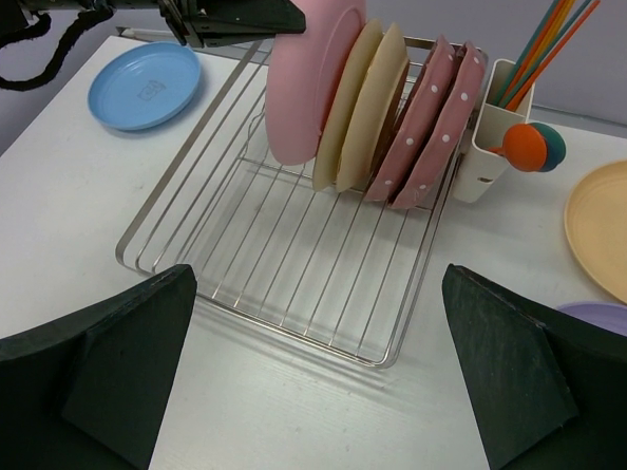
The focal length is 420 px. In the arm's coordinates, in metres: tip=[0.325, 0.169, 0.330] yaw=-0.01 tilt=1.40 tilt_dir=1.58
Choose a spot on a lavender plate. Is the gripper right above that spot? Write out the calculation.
Lavender plate: pixel (621, 323)
Going straight down, the gripper lands at: (364, 396)
Offset right in the image ≈ 0.266 m
Offset up in the image ≈ 0.062 m
Image right, in the arm's axes = (cos(yaw), sin(yaw)) = (cos(-0.01), sin(-0.01)) = (1.000, -0.010)
Image up, in the arm's axes = (-sin(yaw), cos(yaw)) = (0.010, 1.000)
Move = offset right × image right + offset up × image up = 0.266 × (1.000, -0.010) + 0.062 × (0.010, 1.000) = (0.267, 0.059) m
New position = tip + move = (0.325, 0.169) + (0.267, 0.059) = (0.592, 0.228) m
Distance to move = √(0.267² + 0.059²) = 0.273 m
Lined up (within 0.02 m)? 0.273 ≥ 0.02, so no
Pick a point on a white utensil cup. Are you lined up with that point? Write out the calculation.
White utensil cup: pixel (489, 137)
Going straight down, the gripper lands at: (364, 396)
Offset right in the image ≈ 0.150 m
Offset up in the image ≈ 0.232 m
Image right, in the arm's axes = (cos(yaw), sin(yaw)) = (cos(-0.01), sin(-0.01)) = (1.000, -0.010)
Image up, in the arm's axes = (-sin(yaw), cos(yaw)) = (0.010, 1.000)
Move = offset right × image right + offset up × image up = 0.150 × (1.000, -0.010) + 0.232 × (0.010, 1.000) = (0.152, 0.231) m
New position = tip + move = (0.325, 0.169) + (0.152, 0.231) = (0.477, 0.400) m
Distance to move = √(0.152² + 0.231²) = 0.277 m
Lined up (within 0.02 m)? 0.277 ≥ 0.02, so no
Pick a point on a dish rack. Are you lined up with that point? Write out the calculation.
Dish rack: pixel (288, 269)
Going straight down, the gripper lands at: (364, 396)
Offset right in the image ≈ -0.083 m
Offset up in the image ≈ 0.146 m
Image right, in the arm's axes = (cos(yaw), sin(yaw)) = (cos(-0.01), sin(-0.01)) = (1.000, -0.010)
Image up, in the arm's axes = (-sin(yaw), cos(yaw)) = (0.010, 1.000)
Move = offset right × image right + offset up × image up = -0.083 × (1.000, -0.010) + 0.146 × (0.010, 1.000) = (-0.082, 0.147) m
New position = tip + move = (0.325, 0.169) + (-0.082, 0.147) = (0.243, 0.316) m
Distance to move = √((-0.082)² + 0.147²) = 0.168 m
Lined up (within 0.02 m)? 0.168 ≥ 0.02, so no
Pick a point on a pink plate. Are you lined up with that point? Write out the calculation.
Pink plate: pixel (315, 58)
Going straight down, the gripper lands at: (364, 396)
Offset right in the image ≈ -0.013 m
Offset up in the image ≈ 0.217 m
Image right, in the arm's axes = (cos(yaw), sin(yaw)) = (cos(-0.01), sin(-0.01)) = (1.000, -0.010)
Image up, in the arm's axes = (-sin(yaw), cos(yaw)) = (0.010, 1.000)
Move = offset right × image right + offset up × image up = -0.013 × (1.000, -0.010) + 0.217 × (0.010, 1.000) = (-0.011, 0.217) m
New position = tip + move = (0.325, 0.169) + (-0.011, 0.217) = (0.314, 0.386) m
Distance to move = √((-0.011)² + 0.217²) = 0.217 m
Lined up (within 0.02 m)? 0.217 ≥ 0.02, so no
